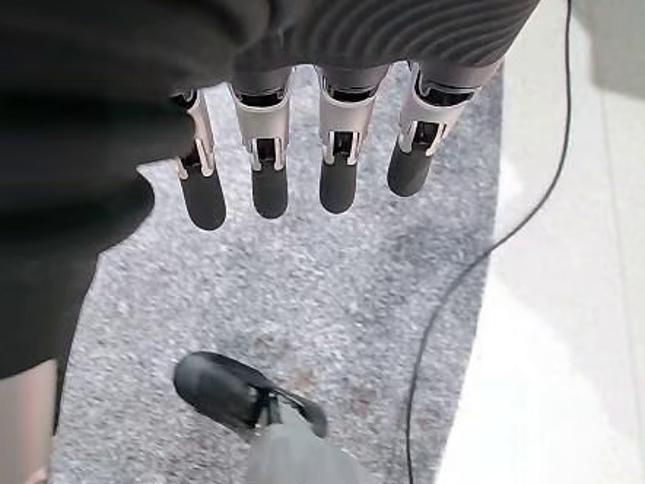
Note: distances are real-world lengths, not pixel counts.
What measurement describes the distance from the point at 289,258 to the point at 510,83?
44.6 centimetres

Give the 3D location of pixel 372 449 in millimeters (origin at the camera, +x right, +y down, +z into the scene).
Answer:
(64, 262, 557)

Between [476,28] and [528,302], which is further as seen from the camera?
[528,302]

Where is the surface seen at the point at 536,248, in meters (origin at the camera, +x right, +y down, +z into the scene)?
(0.306, 0.013, 0.690)

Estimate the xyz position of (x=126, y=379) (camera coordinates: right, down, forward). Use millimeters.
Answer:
(-232, 163, 521)

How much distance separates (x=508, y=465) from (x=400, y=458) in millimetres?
150

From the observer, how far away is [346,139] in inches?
7.27

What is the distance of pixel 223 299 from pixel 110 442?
8.37 inches

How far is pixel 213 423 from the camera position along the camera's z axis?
53.1 cm

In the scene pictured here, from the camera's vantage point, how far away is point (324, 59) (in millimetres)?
104

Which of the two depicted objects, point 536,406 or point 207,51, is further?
point 536,406

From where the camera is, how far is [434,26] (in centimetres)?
9.4

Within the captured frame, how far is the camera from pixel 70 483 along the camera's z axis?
0.477m

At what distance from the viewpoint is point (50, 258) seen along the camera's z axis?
4.7cm

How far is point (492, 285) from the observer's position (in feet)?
2.153

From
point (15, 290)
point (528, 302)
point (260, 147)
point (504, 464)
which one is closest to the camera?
point (15, 290)

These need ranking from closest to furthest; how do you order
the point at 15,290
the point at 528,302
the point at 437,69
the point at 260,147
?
1. the point at 15,290
2. the point at 437,69
3. the point at 260,147
4. the point at 528,302

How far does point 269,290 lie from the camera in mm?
586

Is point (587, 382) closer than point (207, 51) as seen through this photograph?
No

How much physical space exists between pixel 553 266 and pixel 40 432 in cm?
73.2

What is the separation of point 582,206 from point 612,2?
390 mm

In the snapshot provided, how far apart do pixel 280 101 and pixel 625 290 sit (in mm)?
734

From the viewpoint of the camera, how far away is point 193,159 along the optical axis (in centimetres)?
14.5
